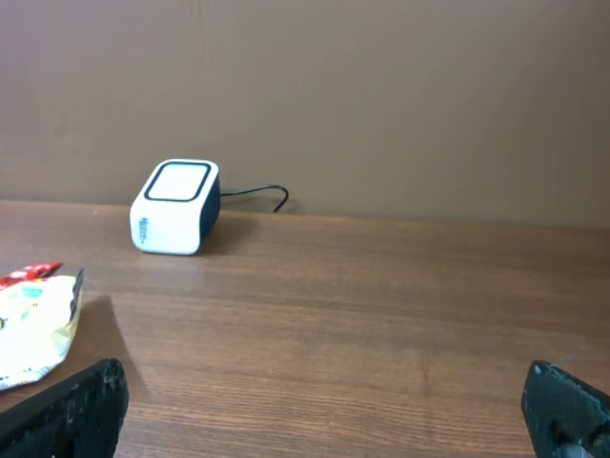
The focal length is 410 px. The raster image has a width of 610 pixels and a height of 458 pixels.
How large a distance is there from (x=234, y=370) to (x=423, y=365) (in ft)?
0.530

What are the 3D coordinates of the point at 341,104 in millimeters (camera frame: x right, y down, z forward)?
(51, -172, 569)

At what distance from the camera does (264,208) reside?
0.655 m

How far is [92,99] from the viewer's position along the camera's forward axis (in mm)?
614

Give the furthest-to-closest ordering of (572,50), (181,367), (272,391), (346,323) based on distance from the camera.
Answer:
(572,50), (346,323), (181,367), (272,391)

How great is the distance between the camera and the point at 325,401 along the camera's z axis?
0.318 metres

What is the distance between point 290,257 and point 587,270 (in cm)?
36.9

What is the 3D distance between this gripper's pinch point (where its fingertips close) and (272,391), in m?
0.254

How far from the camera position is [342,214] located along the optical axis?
0.641 meters

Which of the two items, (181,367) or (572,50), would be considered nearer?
(181,367)

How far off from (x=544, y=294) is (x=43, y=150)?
2.410 ft

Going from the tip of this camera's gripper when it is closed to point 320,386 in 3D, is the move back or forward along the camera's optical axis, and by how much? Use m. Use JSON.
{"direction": "forward", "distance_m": 0.237}

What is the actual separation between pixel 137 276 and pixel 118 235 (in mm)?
118

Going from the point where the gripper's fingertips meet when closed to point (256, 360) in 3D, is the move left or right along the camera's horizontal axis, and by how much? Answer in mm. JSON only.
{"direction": "left", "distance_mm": 46}

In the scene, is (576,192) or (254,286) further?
(576,192)

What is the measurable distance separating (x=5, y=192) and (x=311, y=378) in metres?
0.645

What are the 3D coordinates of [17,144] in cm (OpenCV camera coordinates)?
(-44.8, -13.2, 66.1)

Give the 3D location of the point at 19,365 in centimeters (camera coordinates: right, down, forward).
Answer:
(-21.9, 10.5, 32.5)

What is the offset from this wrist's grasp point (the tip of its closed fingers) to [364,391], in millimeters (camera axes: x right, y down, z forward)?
(43, 95, 232)

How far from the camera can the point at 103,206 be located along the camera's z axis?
0.663 m

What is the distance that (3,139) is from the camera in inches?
26.00

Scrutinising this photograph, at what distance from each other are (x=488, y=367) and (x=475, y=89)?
365 millimetres

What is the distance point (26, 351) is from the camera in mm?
328

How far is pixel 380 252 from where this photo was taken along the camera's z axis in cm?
53.0

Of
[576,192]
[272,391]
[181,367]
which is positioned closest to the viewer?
[272,391]

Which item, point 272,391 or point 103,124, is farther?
point 103,124

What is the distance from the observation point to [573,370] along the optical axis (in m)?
0.342
